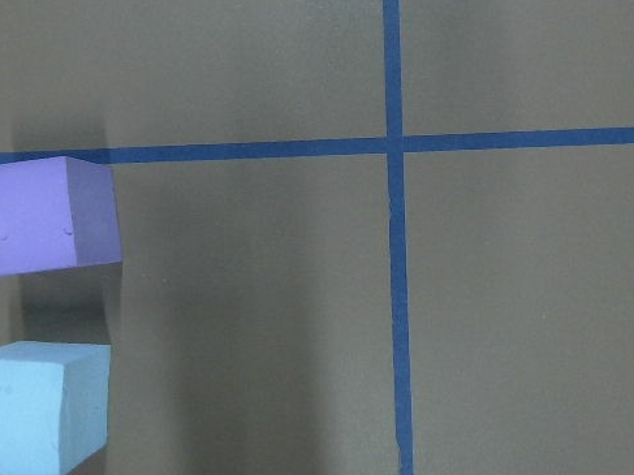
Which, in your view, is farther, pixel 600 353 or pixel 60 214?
pixel 600 353

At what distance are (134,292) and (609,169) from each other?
1.000 feet

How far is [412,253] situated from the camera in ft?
1.22

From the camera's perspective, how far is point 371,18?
1.221ft

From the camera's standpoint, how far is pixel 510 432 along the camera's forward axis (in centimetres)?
36.7

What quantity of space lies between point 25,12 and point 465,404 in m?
0.38

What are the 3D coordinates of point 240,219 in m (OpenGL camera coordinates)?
(-0.048, 0.012, -0.379)

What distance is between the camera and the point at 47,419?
1.068 feet

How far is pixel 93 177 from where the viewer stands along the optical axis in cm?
35.7

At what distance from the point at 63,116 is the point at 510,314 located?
30.9 centimetres

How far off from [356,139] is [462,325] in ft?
0.43

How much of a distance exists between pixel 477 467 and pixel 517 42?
0.861ft

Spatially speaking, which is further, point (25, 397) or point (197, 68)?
point (197, 68)

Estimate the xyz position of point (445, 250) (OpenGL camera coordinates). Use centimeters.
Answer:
(7.9, -0.8, -37.0)

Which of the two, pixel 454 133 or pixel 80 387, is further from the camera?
pixel 454 133

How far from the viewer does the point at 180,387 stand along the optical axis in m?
0.38

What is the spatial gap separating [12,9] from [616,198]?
1.320ft

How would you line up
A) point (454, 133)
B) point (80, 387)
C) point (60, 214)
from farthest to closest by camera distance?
point (454, 133), point (80, 387), point (60, 214)

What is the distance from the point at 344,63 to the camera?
37.4 cm

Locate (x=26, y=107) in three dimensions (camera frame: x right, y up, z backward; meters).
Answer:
(-0.188, 0.085, -0.389)

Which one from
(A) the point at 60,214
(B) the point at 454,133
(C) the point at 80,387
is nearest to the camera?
(A) the point at 60,214

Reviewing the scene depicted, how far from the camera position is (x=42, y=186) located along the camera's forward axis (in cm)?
32.7

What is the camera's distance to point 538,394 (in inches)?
14.41
